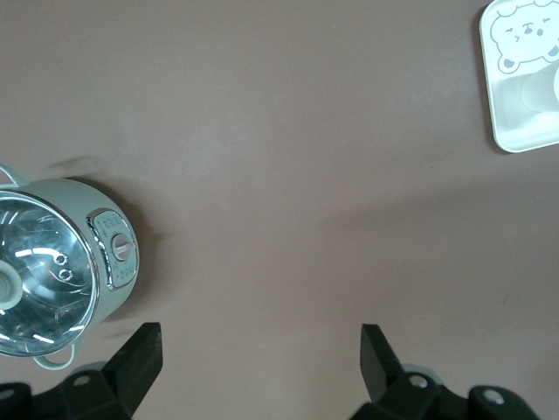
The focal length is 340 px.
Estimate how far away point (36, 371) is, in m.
0.642
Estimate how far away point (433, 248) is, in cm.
55.5
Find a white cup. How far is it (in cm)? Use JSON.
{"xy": [540, 89], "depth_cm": 45.4}
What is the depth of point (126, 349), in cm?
12.7
